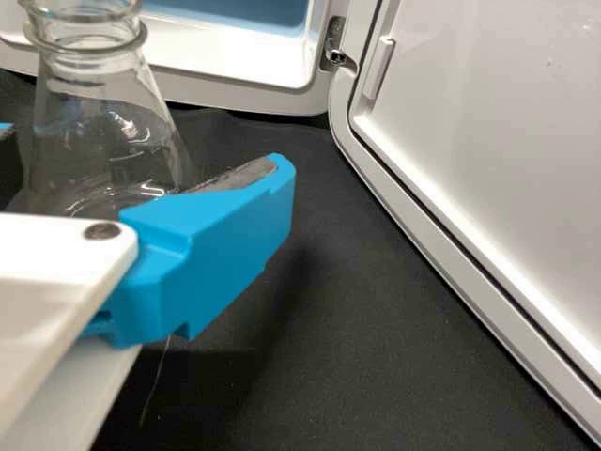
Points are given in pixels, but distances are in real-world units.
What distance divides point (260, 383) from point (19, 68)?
10.50 inches

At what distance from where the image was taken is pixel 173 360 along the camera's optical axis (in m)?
0.166

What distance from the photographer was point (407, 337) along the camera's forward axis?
0.633 ft

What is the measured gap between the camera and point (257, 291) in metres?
0.196

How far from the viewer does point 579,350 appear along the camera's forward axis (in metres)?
0.159

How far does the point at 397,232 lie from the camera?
0.243 meters

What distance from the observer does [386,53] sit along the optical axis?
0.730 ft

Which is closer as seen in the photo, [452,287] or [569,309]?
[569,309]

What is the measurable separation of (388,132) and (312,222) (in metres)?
0.068

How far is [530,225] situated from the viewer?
0.563 ft

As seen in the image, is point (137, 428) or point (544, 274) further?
point (544, 274)

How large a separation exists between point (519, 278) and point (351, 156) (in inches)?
4.97

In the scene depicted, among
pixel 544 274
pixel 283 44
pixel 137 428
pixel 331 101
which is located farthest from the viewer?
pixel 283 44

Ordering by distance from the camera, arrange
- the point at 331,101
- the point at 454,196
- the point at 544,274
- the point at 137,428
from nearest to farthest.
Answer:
the point at 137,428 < the point at 544,274 < the point at 454,196 < the point at 331,101

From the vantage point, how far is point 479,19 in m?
0.175

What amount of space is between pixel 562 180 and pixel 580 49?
46 mm

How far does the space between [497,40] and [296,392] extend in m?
0.165

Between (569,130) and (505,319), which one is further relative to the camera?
(505,319)

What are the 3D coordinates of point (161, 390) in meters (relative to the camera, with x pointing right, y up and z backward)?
(-0.052, -0.063, -0.158)

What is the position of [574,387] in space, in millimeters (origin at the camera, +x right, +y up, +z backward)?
(110, -64, -164)

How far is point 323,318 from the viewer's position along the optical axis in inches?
7.55

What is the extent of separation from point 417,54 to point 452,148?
52 mm

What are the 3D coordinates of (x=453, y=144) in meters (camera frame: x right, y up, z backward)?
(0.076, 0.040, -0.199)
